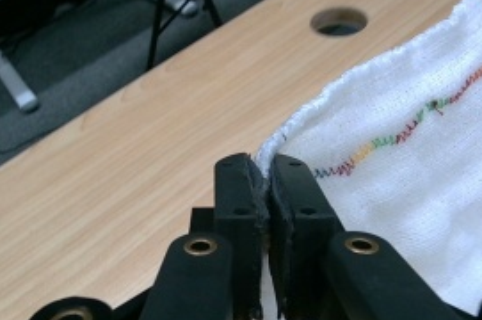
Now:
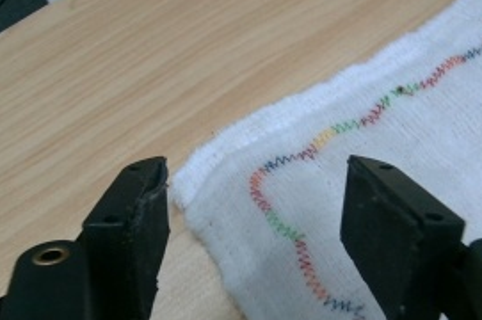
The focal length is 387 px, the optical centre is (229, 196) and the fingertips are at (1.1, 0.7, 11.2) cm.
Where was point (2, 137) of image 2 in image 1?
[39, 233]
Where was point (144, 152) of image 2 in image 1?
[156, 236]
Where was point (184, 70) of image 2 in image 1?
[178, 173]
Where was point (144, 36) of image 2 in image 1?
[144, 149]
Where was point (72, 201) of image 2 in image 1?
[104, 277]
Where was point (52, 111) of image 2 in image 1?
[78, 210]
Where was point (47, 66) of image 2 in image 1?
[68, 175]
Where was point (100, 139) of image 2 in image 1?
[120, 229]
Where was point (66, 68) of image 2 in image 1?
[85, 176]
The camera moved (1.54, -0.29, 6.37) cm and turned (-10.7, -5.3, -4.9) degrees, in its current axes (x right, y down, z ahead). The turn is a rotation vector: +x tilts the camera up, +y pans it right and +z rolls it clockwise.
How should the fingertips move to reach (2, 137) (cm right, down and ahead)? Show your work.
Same point in image 1: (39, 233)
Lens distortion: small
Corrected for the turn = (39, 233) rotated by (10.7, 5.3, 4.9) degrees = (82, 146)
Parallax in x = 82 − 2 = 80 px
Pixels from centre = 82 − 229 = -147 px
Depth = (focal length × move right − pixels from centre × move ahead) ÷ parallax = (387 × 1.54 − (-147) × 6.37) ÷ 80 = (595.98 − (-936.39)) ÷ 80 = 1532.37 ÷ 80 = 19.2 cm
Right of the camera = (x − centre x) × depth ÷ focal length = (2 − 229) × 19.2 ÷ 387 = -11.3 cm
Down from the camera = (y − centre y) × depth ÷ focal length = (137 − 196) × 19.2 ÷ 387 = -2.9 cm
Offset = (right, down, depth) − fingertips = (-11.3, -2.9, 19.2) − (1.1, 0.7, 11.2) = (-12.4, -3.6, 8.0) cm
Would the fingertips close on that exact spot? no
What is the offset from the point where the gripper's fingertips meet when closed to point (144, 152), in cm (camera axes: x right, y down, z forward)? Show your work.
Same point in image 1: (156, 236)
Lens distortion: small
Corrected for the turn = (156, 236) rotated by (10.7, 5.3, 4.9) degrees = (193, 159)
Parallax in x = 193 − 144 = 49 px
Pixels from centre = 193 − 229 = -36 px
Depth = (focal length × move right − pixels from centre × move ahead) ÷ parallax = (387 × 1.54 − (-36) × 6.37) ÷ 49 = (595.98 − (-229.32)) ÷ 49 = 825.3 ÷ 49 = 16.8 cm
Right of the camera = (x − centre x) × depth ÷ focal length = (144 − 229) × 16.8 ÷ 387 = -3.7 cm
Down from the camera = (y − centre y) × depth ÷ focal length = (152 − 196) × 16.8 ÷ 387 = -1.9 cm
Offset = (right, down, depth) − fingertips = (-3.7, -1.9, 16.8) − (1.1, 0.7, 11.2) = (-4.8, -2.6, 5.6) cm
Would the fingertips close on that exact spot? no
